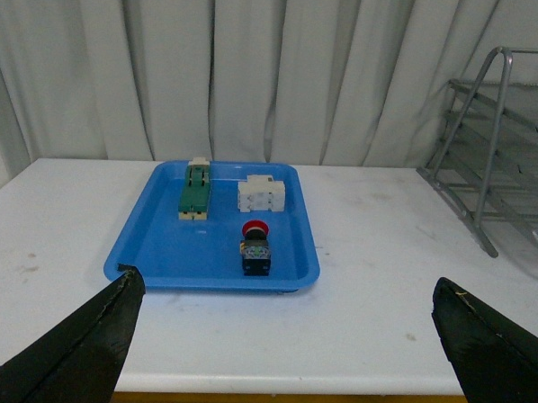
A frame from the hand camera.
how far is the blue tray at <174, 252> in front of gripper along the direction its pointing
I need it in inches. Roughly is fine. ~12 in.
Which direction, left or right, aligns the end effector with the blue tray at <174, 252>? Left.
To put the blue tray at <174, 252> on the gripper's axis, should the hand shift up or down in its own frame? Down.
